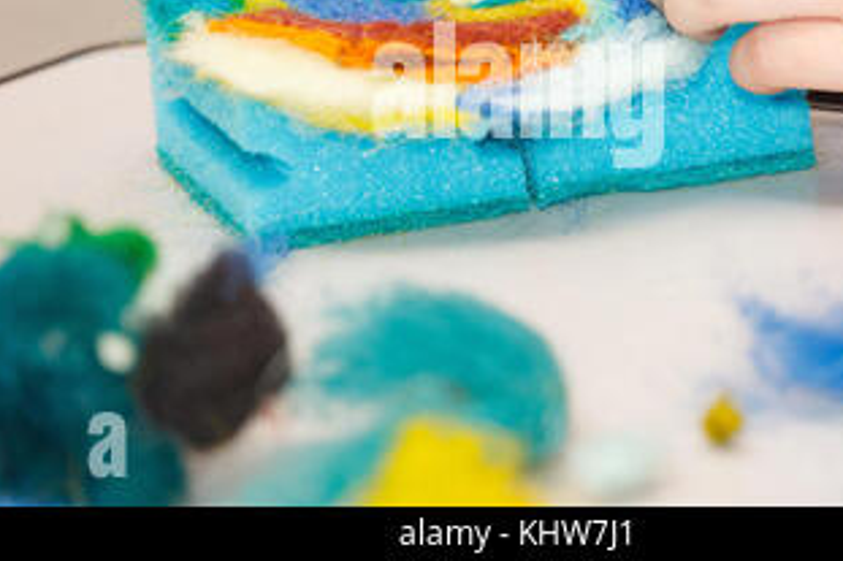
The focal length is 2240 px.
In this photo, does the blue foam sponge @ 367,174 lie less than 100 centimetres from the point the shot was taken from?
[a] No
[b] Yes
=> b
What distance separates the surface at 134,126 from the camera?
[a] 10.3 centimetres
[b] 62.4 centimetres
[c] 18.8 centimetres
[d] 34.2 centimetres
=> b
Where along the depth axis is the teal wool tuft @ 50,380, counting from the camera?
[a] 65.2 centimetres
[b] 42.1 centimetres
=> b
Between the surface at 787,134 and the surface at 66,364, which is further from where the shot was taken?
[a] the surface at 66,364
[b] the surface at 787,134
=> b
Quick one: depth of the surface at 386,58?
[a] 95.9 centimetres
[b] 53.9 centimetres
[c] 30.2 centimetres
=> b
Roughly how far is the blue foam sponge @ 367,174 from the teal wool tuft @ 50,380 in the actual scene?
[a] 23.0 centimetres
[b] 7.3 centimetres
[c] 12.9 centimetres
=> c
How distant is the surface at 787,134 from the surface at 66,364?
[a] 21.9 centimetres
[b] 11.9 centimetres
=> a
